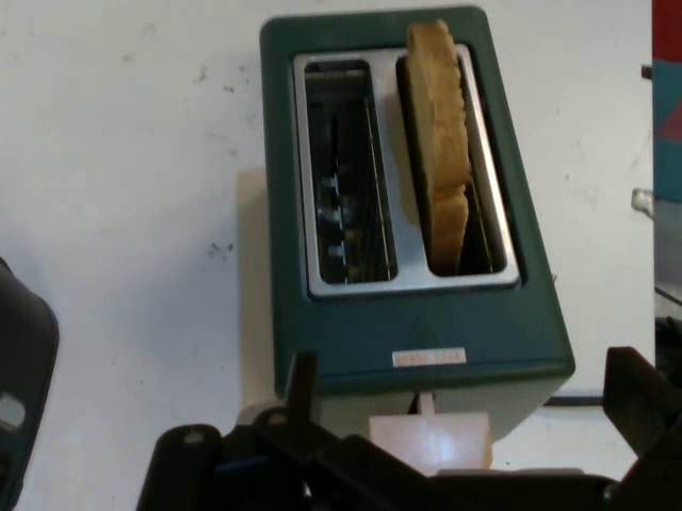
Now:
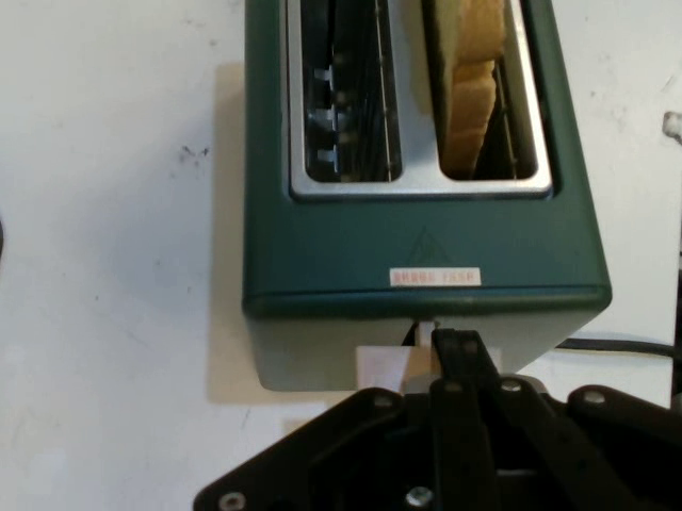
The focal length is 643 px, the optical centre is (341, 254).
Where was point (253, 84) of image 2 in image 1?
[275, 207]
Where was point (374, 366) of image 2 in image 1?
[385, 432]
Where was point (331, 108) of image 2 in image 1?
[338, 209]
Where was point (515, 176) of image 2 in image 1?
[491, 269]
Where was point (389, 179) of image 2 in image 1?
[388, 277]
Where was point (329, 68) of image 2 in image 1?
[335, 176]
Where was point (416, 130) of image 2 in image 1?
[407, 237]
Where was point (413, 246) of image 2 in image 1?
[410, 333]
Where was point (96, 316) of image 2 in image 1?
[142, 399]
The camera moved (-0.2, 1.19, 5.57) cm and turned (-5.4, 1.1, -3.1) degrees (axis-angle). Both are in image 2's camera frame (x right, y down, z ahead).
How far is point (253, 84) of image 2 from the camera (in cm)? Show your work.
In image 1: (275, 207)
Lens distortion: small
With the camera's turn undone = (275, 207) rotated by (5.4, -1.1, 3.1) degrees = (266, 141)
Parallax in y = 141 - 84 = 57 px
Pixels from centre = 141 - 254 = -113 px
Depth = (focal length × move down - pixels from centre × move ahead) / parallax = (643 × 1.19 - (-113) × 5.57) / 57 = (765.17 - (-629.41)) / 57 = 1394.58 / 57 = 24.5 cm
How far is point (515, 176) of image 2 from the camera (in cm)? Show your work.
In image 1: (491, 269)
Lens distortion: small
With the camera's turn undone = (491, 269) rotated by (5.4, -1.1, 3.1) degrees = (479, 216)
Parallax in y = 216 - 176 = 40 px
Pixels from centre = 216 - 254 = -38 px
Depth = (focal length × move down - pixels from centre × move ahead) / parallax = (643 × 1.19 - (-38) × 5.57) / 40 = (765.17 - (-211.66)) / 40 = 976.83 / 40 = 24.4 cm
